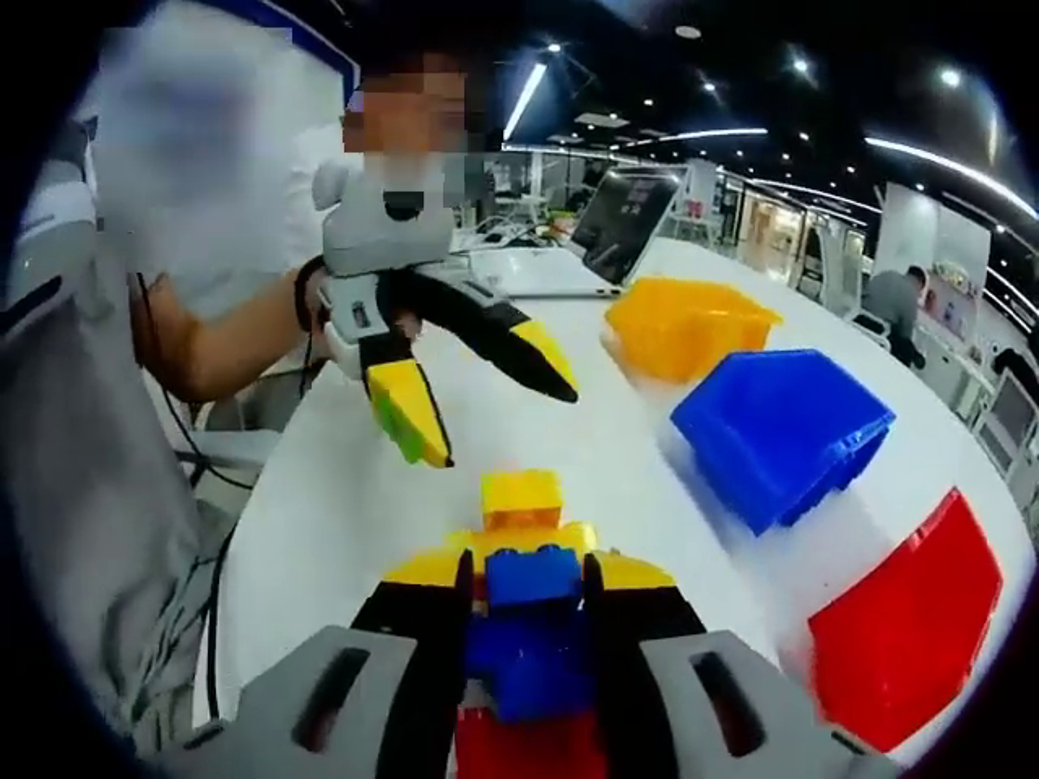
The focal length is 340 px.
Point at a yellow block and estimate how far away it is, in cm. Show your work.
Location: (521, 507)
Edges: (480, 501), (561, 496)
Apparent size = √((561 - 480)² + (501 - 496)²) = 81 px
Physical size ≈ 3.2 cm
Distance = focal length × physical size / apparent size = 340 × 3.2 / 81 = 13.4 cm
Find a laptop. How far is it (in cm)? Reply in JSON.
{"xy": [625, 219], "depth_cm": 55.6}
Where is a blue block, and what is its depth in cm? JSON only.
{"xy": [528, 641], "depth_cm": 8.1}
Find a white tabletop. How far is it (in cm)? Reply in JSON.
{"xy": [536, 438], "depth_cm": 25.3}
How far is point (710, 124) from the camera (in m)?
3.27
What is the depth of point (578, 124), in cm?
427.1
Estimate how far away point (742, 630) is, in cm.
12.2
